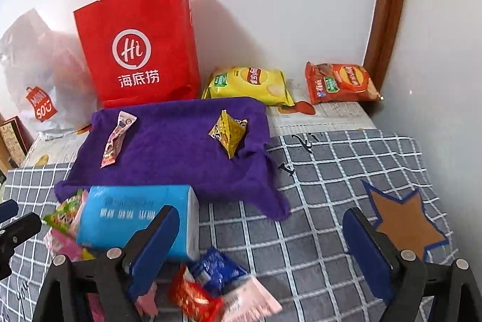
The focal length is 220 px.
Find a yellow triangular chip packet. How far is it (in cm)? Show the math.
Pixel: (230, 130)
Edge pixels: (212, 127), (241, 141)
Size in pixels = √((241 − 212)² + (141 − 127)²) = 32 px
Real size ≈ 5.1 cm
Distance from the camera = focal length × real size ÷ size in pixels = 220 × 5.1 ÷ 32 = 35.1 cm
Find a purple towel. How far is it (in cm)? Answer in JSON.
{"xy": [176, 148], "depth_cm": 35.9}
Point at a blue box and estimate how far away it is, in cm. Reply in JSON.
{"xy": [137, 220], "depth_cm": 20.5}
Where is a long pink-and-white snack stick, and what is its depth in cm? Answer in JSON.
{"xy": [118, 134], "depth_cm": 34.3}
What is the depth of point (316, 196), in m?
0.30
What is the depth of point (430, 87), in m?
0.36
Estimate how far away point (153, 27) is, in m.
0.30
